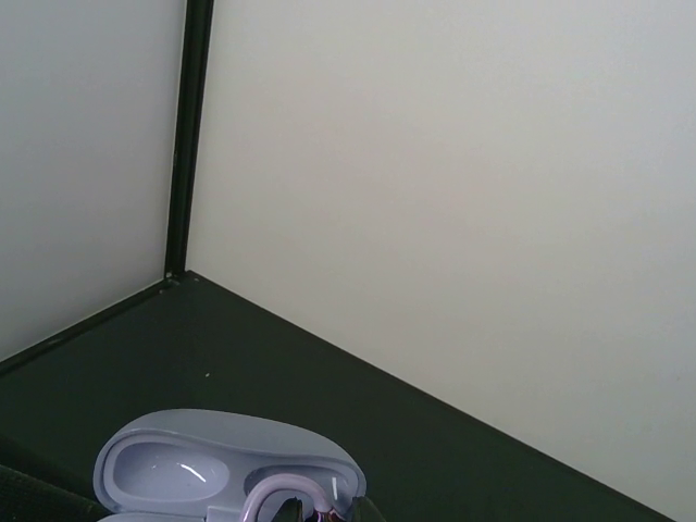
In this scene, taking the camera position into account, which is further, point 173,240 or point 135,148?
point 173,240

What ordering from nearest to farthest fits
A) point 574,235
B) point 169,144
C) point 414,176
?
point 574,235 < point 414,176 < point 169,144

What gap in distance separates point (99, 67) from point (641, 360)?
80.0cm

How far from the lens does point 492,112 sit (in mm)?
593

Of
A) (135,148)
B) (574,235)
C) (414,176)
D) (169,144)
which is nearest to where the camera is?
(574,235)

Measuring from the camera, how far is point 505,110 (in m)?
0.586

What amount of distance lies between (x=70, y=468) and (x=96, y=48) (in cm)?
51.6

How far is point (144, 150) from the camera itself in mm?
737

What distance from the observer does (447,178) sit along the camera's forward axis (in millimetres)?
642

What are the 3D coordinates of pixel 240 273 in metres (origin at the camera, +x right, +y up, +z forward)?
(-0.197, -0.023, 0.850)

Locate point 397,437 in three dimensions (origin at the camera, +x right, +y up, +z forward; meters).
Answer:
(0.068, -0.246, 0.659)

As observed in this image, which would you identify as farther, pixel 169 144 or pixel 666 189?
pixel 169 144

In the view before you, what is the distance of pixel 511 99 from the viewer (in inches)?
22.82

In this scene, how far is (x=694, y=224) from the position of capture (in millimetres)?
546

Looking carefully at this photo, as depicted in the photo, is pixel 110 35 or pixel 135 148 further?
pixel 135 148

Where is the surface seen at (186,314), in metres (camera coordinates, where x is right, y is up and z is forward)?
(-0.270, -0.090, 0.769)

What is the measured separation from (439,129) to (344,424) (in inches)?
16.49

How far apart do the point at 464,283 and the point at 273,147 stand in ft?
1.173

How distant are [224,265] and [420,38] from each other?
0.505m

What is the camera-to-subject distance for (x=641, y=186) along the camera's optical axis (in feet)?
1.818

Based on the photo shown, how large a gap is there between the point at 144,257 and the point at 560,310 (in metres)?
0.683

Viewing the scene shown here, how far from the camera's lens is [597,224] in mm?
586

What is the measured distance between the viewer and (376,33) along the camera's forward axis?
61.9 centimetres
